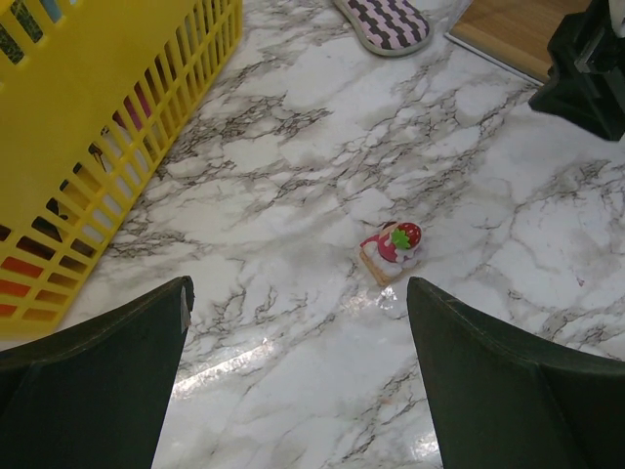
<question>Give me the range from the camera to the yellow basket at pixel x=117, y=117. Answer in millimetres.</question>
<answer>291</answer>
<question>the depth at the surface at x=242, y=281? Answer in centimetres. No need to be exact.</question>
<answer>35</answer>
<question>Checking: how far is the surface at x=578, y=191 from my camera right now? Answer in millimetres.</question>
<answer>399</answer>
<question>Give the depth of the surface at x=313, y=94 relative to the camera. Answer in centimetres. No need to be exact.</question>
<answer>43</answer>
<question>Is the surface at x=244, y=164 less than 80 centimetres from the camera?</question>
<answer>yes</answer>
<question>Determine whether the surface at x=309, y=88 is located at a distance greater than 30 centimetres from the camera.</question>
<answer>yes</answer>
